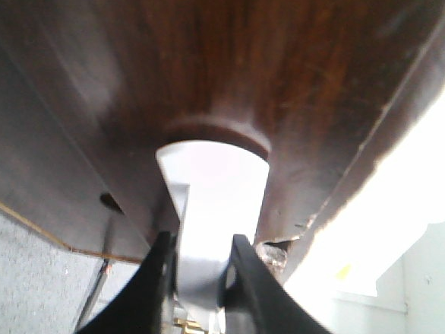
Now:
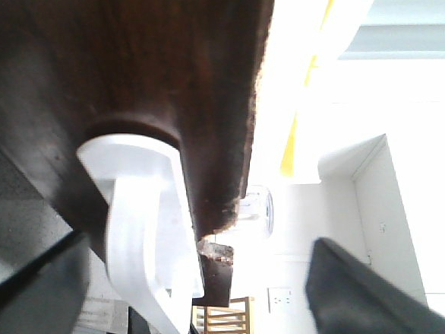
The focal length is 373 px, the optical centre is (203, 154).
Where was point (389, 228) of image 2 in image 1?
[433, 281]
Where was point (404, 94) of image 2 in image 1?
out of view
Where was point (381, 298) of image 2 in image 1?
on the gripper
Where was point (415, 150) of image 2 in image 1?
out of view
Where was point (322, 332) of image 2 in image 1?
on the gripper
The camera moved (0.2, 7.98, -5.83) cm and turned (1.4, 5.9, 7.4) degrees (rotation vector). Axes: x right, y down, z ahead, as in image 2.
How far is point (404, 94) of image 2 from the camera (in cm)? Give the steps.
Same point in image 1: out of view, so can't triangulate
Estimated depth ≈ 108.3 cm
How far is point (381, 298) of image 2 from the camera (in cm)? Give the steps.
Same point in image 1: it moves with the camera, so can't triangulate
Estimated depth ≈ 8.3 cm
